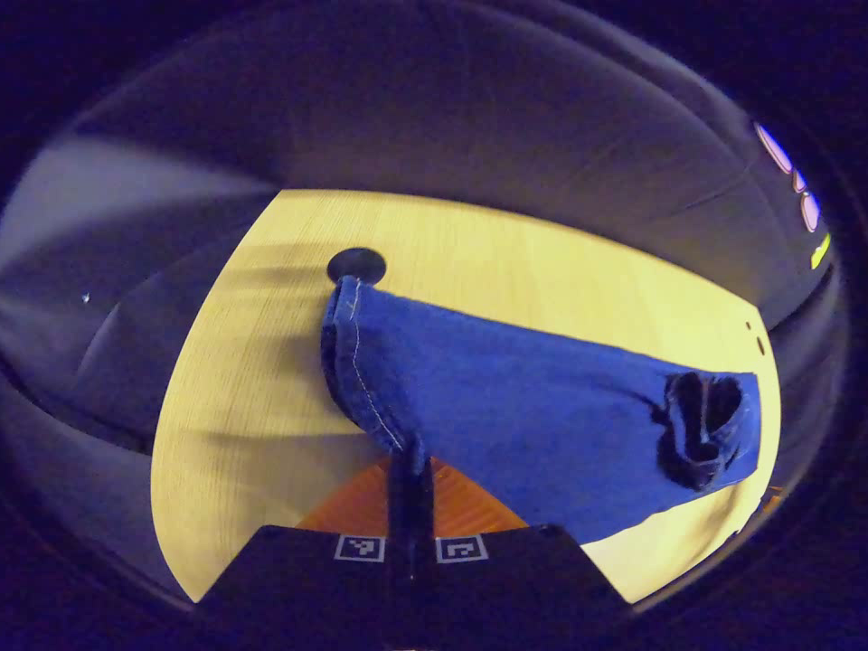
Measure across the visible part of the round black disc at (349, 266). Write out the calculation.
Actual size ≈ 5.7 cm
Edges: (327, 266), (385, 266)
Size in the image = 385 - 327 = 58 px
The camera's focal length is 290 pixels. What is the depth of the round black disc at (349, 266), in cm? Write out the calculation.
Distance from the camera = focal length · actual size / size in the image = 290 · 5.7 / 58 = 28.5 cm
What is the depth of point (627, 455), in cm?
18.6
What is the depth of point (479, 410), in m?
0.209
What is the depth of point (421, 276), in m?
0.267
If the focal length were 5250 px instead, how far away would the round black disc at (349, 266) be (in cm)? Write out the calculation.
Distance from the camera = focal length · actual size / size in the image = 5250 · 5.7 / 58 = 515.9 cm
